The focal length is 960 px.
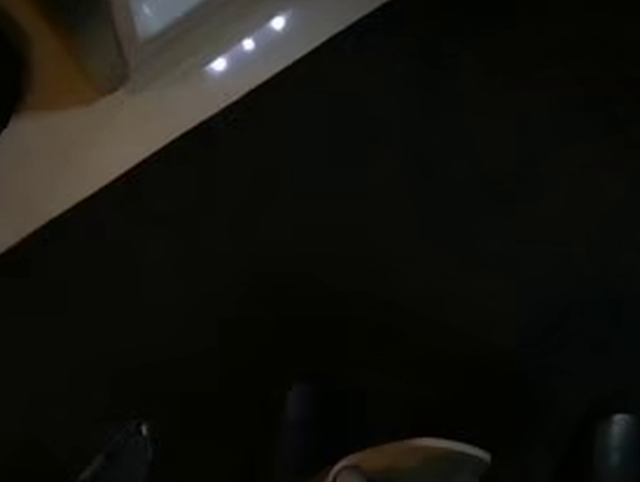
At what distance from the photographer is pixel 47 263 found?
0.631m

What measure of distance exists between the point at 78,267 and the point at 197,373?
0.339 feet

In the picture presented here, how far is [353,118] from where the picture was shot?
0.656m

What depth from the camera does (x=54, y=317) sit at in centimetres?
63.3

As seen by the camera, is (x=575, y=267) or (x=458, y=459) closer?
(x=458, y=459)

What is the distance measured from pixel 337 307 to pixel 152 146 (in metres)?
0.161

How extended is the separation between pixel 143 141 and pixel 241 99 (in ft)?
0.227

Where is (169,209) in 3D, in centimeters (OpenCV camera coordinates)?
(-9.8, -1.9, 64.1)

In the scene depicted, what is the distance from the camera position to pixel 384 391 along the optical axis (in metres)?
0.661

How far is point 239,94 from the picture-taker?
25.38 inches

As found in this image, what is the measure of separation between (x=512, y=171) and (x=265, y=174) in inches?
6.75

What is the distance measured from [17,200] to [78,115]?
0.066m

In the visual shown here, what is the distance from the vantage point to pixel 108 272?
2.088 ft

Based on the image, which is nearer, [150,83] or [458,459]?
[458,459]

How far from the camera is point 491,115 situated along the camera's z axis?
0.667 metres

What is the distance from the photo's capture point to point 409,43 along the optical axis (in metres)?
0.659

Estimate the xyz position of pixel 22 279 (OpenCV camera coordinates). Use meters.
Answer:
(-0.191, 0.026, 0.629)

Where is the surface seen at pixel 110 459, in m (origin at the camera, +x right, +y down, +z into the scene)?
(-0.023, 0.024, 0.106)

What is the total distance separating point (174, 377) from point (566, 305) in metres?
0.279

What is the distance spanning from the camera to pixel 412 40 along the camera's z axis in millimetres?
659
